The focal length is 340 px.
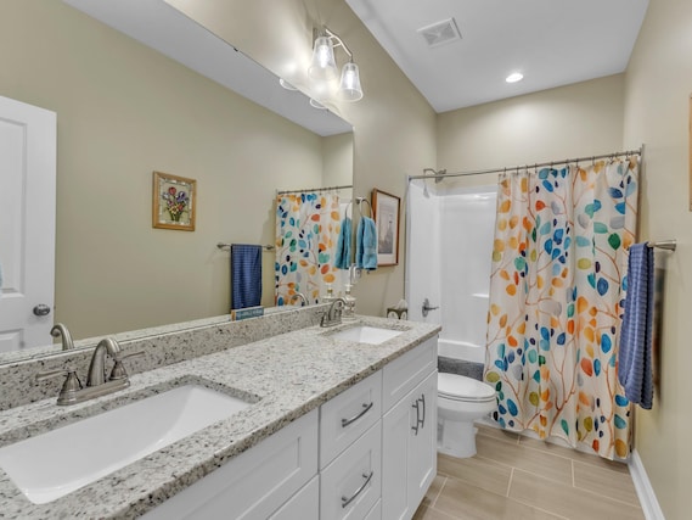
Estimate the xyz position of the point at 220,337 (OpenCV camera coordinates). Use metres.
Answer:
(-0.46, 0.28, 1.24)

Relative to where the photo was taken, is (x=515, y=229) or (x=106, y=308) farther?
(x=515, y=229)

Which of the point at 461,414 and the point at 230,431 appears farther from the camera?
the point at 461,414

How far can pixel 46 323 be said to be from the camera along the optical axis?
33.5 inches

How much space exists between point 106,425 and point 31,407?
0.55 feet

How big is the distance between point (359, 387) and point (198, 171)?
0.89 meters

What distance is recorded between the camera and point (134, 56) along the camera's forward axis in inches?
38.7

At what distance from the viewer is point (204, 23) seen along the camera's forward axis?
4.01 feet

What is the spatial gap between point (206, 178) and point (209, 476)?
92cm

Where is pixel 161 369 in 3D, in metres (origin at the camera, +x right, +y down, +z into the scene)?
(-0.56, 0.33, 1.03)

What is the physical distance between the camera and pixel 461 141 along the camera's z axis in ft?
10.6

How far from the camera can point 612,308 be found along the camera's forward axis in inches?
83.4

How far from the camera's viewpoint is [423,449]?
1.63m

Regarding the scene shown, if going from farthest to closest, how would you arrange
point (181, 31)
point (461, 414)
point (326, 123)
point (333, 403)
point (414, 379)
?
point (461, 414)
point (326, 123)
point (414, 379)
point (181, 31)
point (333, 403)

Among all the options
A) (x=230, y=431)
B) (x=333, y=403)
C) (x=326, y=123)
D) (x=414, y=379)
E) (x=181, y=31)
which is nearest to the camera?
(x=230, y=431)

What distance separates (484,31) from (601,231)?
1.45 metres

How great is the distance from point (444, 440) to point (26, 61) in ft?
8.47

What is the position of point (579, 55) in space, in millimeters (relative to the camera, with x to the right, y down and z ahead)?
(1619, -1419, 2406)

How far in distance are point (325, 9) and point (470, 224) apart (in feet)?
6.97

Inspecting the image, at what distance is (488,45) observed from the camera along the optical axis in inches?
90.7

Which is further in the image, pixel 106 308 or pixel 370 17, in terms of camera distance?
pixel 370 17

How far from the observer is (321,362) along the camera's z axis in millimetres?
1142

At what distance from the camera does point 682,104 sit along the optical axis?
140 centimetres
